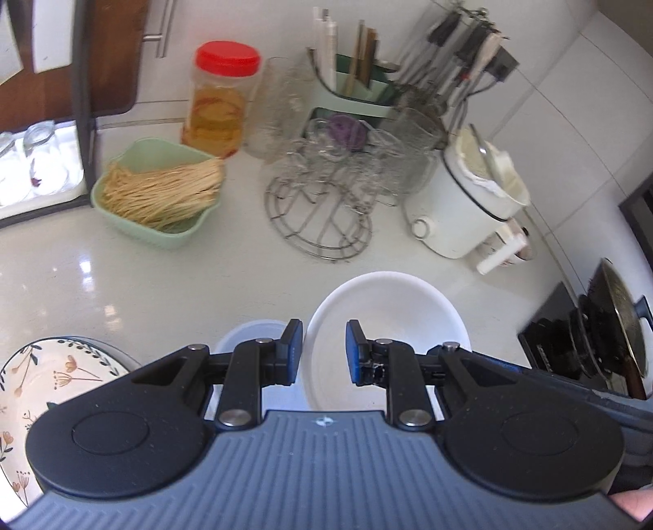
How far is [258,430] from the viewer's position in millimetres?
56

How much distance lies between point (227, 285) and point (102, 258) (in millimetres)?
154

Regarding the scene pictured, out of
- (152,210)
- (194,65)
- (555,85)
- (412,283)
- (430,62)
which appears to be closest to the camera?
(412,283)

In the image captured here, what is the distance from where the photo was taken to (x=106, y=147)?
0.357m

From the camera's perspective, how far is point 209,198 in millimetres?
297

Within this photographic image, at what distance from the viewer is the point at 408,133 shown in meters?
0.458

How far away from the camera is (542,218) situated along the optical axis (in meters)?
0.858

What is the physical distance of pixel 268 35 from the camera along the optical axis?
371 mm

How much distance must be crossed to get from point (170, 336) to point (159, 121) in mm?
362

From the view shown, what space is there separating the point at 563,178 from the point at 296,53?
2.959 feet

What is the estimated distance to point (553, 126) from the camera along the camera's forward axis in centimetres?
74.2

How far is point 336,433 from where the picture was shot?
0.056 metres

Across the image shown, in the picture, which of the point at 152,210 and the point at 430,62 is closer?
the point at 152,210

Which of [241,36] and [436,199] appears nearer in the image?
[241,36]

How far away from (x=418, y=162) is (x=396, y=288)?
35.4 cm

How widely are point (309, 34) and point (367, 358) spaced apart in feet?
1.598

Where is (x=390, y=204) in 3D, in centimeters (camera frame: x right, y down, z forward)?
(11.9, -9.5, 54.9)

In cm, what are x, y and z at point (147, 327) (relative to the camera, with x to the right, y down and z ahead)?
(-18.0, 7.2, 26.8)

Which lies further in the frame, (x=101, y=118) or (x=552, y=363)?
(x=552, y=363)

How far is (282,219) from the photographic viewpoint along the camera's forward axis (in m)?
0.413

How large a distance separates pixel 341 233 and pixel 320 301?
0.117 meters

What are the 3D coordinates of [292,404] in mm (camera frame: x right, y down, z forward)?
(-30, 135, 256)

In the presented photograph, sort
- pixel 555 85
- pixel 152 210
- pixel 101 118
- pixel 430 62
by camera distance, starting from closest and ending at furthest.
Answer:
1. pixel 152 210
2. pixel 101 118
3. pixel 430 62
4. pixel 555 85
